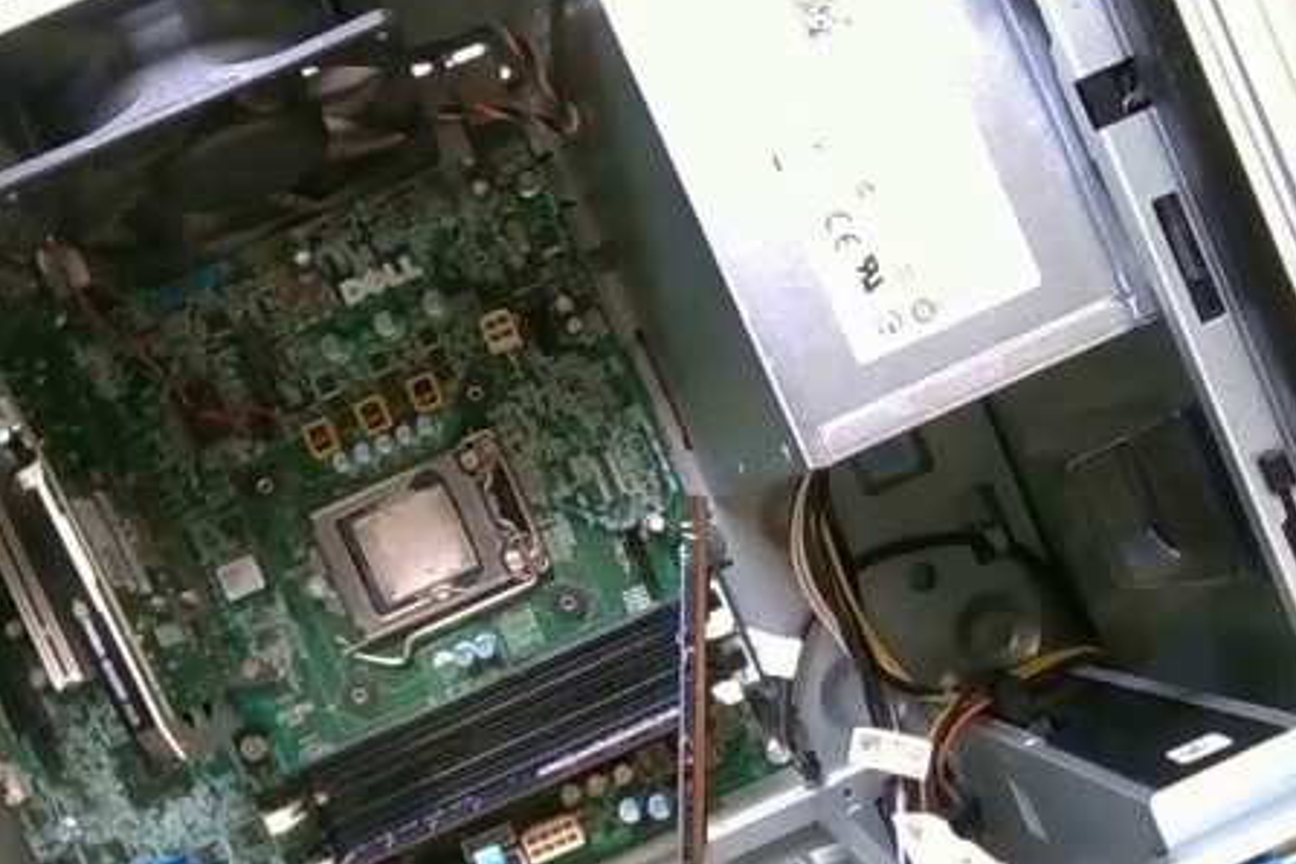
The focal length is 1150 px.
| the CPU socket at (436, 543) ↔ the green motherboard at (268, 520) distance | 5.6 centimetres |
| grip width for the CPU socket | 6.6 centimetres |
